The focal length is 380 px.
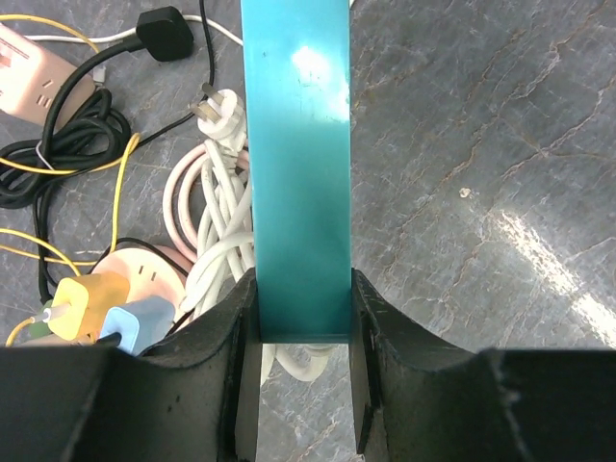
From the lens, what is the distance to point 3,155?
0.325m

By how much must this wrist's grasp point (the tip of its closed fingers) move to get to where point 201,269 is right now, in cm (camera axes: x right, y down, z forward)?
(-7.1, 0.5, 9.6)

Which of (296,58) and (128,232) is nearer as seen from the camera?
(296,58)

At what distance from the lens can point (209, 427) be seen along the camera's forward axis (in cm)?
6.5

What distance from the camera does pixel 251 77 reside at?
0.358ft

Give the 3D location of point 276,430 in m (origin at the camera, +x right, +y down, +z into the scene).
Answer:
(-0.030, 0.161, 0.305)

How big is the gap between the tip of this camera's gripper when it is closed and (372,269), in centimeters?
14.1

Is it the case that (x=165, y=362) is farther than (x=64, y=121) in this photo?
No

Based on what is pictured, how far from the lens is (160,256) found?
0.294 meters

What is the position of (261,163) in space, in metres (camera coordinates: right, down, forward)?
(-0.016, -0.021, 0.114)

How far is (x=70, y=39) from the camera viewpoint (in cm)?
34.0

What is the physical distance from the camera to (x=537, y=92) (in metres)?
0.252

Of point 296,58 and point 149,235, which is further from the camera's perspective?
point 149,235

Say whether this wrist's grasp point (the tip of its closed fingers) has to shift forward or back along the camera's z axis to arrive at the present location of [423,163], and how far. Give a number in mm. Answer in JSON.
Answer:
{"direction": "forward", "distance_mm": 122}

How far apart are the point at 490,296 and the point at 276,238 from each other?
0.202 metres

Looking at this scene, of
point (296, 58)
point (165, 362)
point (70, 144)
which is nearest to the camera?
point (165, 362)

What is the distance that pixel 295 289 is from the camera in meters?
0.122

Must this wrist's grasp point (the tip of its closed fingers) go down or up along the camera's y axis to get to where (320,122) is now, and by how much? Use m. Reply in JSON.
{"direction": "up", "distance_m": 0.051}

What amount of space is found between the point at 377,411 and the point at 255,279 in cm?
6.2

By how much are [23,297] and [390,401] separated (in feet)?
1.380

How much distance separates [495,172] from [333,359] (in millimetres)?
180

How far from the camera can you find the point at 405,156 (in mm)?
274

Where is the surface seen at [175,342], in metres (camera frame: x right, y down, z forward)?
(-0.030, 0.023, 0.080)

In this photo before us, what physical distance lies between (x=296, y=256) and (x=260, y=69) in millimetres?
57

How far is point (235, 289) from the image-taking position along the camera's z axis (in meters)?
0.120

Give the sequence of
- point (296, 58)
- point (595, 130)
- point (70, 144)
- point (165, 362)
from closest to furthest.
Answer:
point (165, 362)
point (296, 58)
point (595, 130)
point (70, 144)

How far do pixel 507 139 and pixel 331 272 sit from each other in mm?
202
